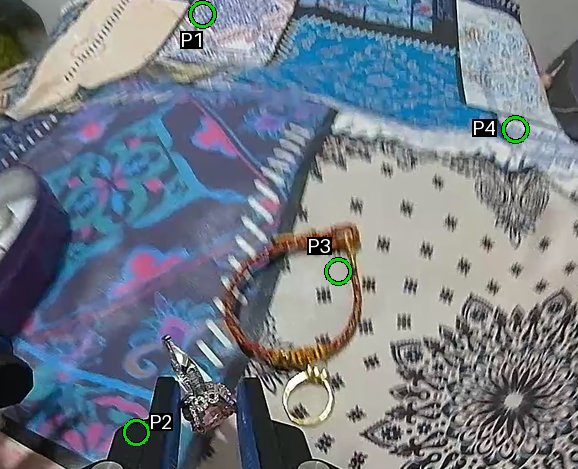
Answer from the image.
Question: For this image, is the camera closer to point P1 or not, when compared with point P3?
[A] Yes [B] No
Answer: [B] No

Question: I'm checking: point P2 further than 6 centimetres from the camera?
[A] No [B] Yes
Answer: [B] Yes

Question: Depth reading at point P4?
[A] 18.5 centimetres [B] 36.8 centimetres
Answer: [B] 36.8 centimetres

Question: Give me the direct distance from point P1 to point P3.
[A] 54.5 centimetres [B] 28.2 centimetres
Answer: [A] 54.5 centimetres

